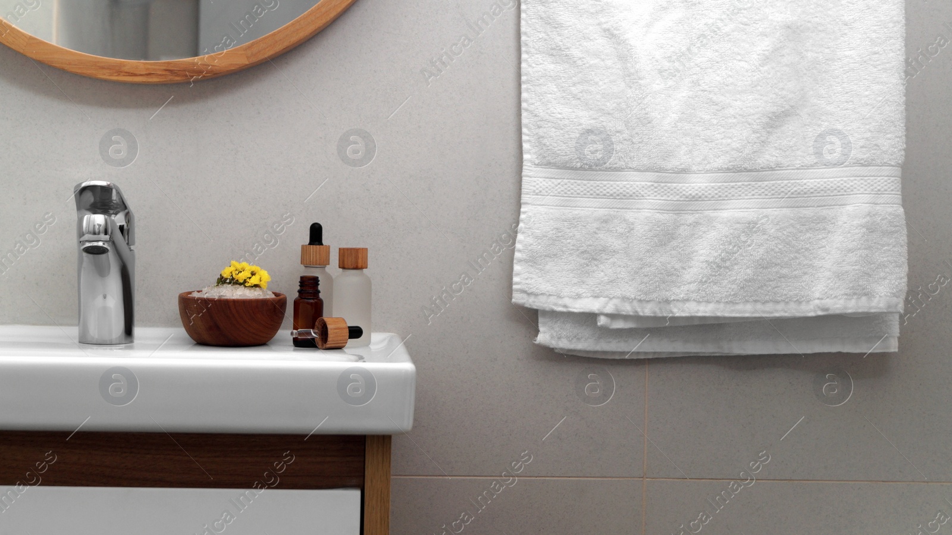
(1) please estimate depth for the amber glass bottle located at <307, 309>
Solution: Its depth is about 72.5 centimeters.
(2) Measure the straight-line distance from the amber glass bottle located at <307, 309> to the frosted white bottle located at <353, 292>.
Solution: Close to 4.6 centimeters.
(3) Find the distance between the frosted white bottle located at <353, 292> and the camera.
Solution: The frosted white bottle located at <353, 292> sits about 73.7 centimeters away.
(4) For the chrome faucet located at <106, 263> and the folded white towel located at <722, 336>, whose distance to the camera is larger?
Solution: The folded white towel is deeper.
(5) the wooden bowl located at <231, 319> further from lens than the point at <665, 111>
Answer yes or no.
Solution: no
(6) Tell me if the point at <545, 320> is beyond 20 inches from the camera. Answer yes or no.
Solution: yes
